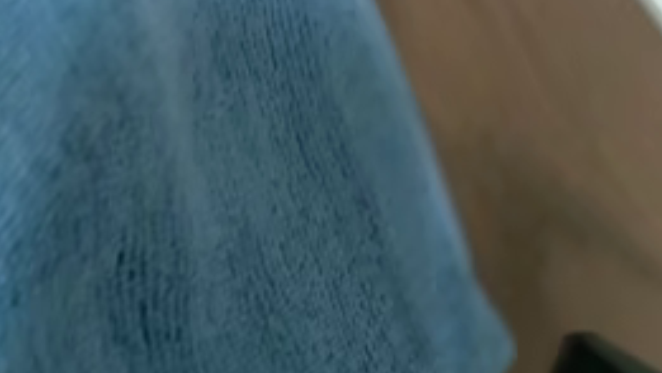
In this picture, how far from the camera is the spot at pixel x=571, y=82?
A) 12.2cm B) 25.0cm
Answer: B
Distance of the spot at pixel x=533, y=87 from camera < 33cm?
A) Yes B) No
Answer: A
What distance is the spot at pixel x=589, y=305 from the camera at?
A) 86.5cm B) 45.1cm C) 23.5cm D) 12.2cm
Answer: C
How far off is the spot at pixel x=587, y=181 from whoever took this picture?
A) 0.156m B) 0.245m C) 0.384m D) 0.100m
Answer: B
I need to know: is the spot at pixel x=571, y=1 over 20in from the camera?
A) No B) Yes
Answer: A
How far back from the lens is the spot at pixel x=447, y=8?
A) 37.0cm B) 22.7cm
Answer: B
